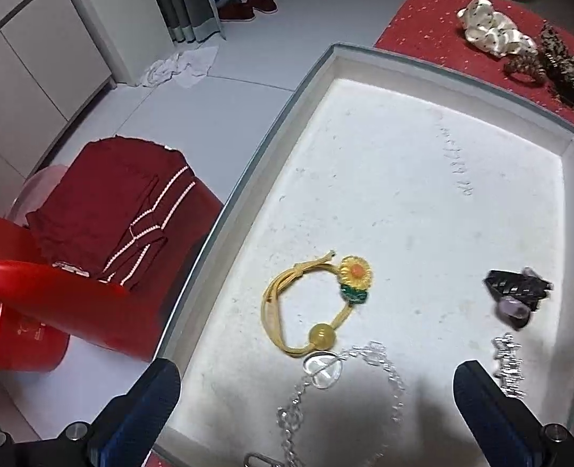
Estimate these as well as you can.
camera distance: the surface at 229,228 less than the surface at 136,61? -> Yep.
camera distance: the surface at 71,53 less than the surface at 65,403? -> Nope.
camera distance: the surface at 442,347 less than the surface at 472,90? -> Yep.
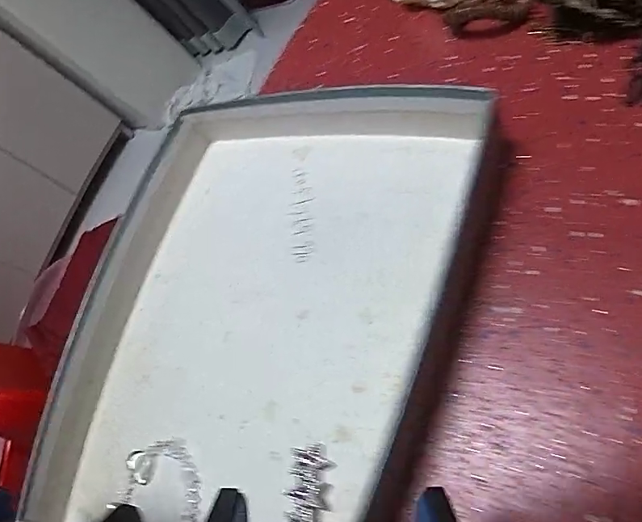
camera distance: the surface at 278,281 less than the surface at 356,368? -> Nope.
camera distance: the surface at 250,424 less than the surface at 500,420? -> Nope.
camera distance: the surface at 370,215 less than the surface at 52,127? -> Yep.
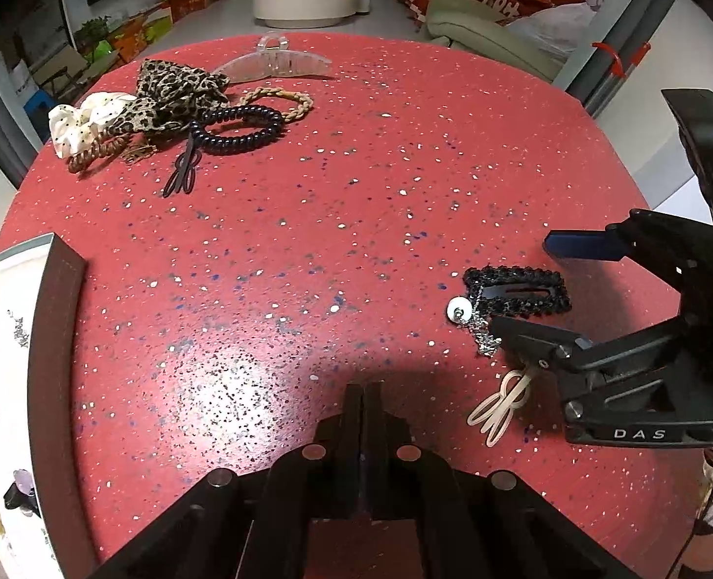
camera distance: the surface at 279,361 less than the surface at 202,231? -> Yep.
